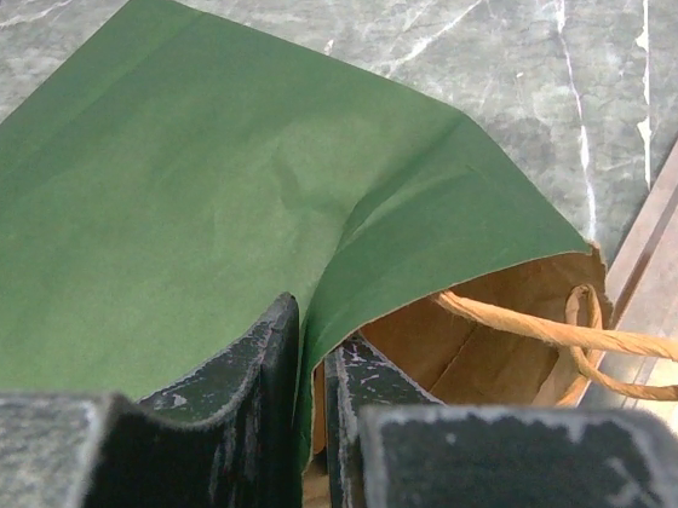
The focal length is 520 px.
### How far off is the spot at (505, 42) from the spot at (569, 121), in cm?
Going straight from the spot at (569, 121) to the spot at (505, 42) covers 8 cm.

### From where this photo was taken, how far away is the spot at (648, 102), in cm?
In this image, the depth of the spot at (648, 102) is roughly 35 cm.

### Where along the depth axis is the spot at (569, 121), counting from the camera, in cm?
Seen from the camera, the spot at (569, 121) lies at a depth of 35 cm.

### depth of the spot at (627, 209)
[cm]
The z-distance from the camera to the spot at (627, 209) is 32 cm.

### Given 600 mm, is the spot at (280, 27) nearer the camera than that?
Yes

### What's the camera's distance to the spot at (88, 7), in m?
Seen from the camera, the spot at (88, 7) lies at a depth of 0.41 m.

